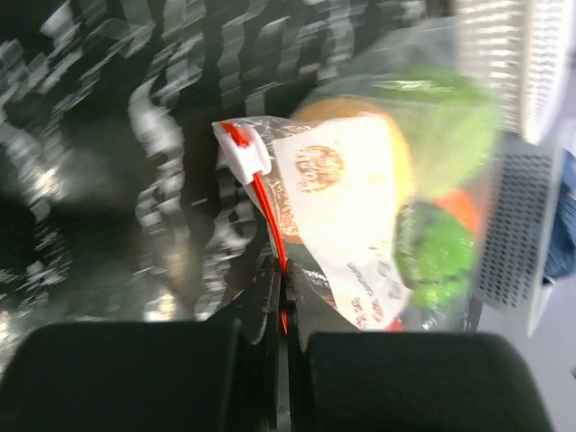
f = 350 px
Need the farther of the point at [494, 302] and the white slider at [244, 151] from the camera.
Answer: The point at [494, 302]
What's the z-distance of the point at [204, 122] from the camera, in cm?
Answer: ~19 cm
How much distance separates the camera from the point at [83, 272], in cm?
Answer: ~15 cm
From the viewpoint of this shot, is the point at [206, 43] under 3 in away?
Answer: No
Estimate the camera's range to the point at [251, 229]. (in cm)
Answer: ~22 cm
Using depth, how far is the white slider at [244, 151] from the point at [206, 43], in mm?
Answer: ~84 mm
